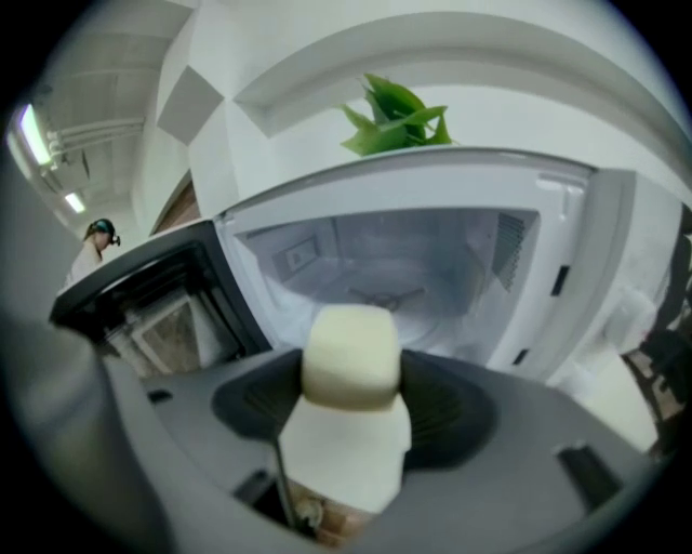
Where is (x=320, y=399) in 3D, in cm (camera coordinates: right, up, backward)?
(-1.6, -7.1, -7.7)

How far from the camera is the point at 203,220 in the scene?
0.150 m

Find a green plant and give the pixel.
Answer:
(397,114)

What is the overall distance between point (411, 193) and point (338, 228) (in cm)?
35.5

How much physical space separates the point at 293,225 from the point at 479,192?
303mm

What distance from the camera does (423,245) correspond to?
1.187 feet

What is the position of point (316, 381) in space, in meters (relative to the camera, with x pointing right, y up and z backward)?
(-0.018, -0.058, -0.078)

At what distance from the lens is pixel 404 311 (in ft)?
0.879

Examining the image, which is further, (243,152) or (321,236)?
(243,152)

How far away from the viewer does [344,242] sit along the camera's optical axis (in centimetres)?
44.1

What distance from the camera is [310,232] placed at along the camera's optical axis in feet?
1.189

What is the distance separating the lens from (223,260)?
17.9 cm

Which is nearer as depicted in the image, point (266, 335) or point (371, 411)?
point (371, 411)

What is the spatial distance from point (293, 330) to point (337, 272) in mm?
202

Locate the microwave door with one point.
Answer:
(152,303)

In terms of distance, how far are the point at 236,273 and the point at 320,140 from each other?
546 mm

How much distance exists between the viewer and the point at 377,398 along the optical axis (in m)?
0.073

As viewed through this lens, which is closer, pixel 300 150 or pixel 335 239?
pixel 335 239

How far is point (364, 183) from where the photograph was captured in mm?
94

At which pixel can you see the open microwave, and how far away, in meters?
[433,249], 0.354 meters
